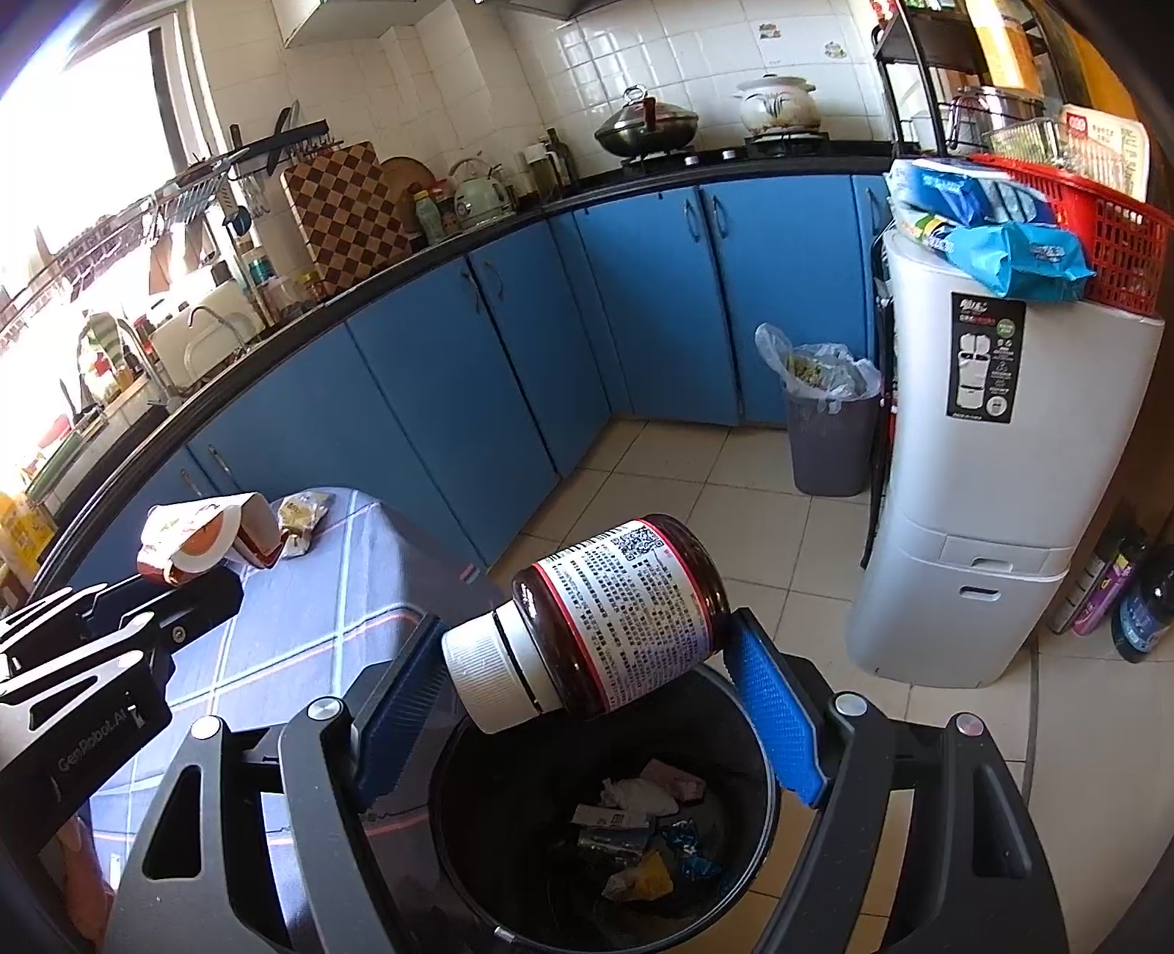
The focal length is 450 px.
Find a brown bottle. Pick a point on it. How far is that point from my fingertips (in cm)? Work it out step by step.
Where the fingertips would meet: at (590, 622), depth ≈ 12.9 cm
Brown bottle: at (617, 614), depth ≈ 9.8 cm
Forward = object depth - fingertip depth = 9.8 - 12.9 = -3.1 cm
Right of the fingertips ≈ 0.6 cm
Down from the fingertips ≈ -1.1 cm
Straight-line distance = √(forward² + right² + down²) = √((-3.1)² + 0.6² + (-1.1)²) = 3.3 cm
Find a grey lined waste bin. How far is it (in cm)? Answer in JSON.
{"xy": [829, 445], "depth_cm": 92.6}
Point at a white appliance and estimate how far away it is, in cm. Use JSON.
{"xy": [931, 617], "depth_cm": 52.1}
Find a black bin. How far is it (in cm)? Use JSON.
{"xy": [507, 793], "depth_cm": 33.0}
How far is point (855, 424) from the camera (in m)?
0.859
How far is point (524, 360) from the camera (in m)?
1.138
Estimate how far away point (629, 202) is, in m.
0.975
